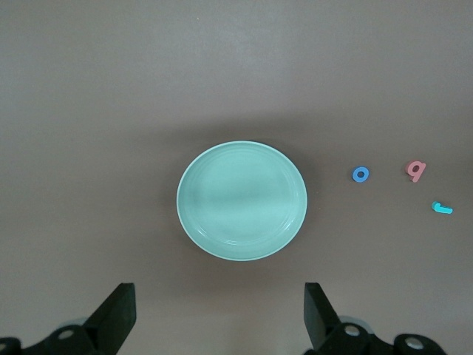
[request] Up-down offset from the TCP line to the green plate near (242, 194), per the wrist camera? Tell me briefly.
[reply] Offset is 1.6 centimeters up.
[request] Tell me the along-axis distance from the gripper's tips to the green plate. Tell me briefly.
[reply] 29.0 centimeters along the approach axis.
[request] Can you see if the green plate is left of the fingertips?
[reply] no
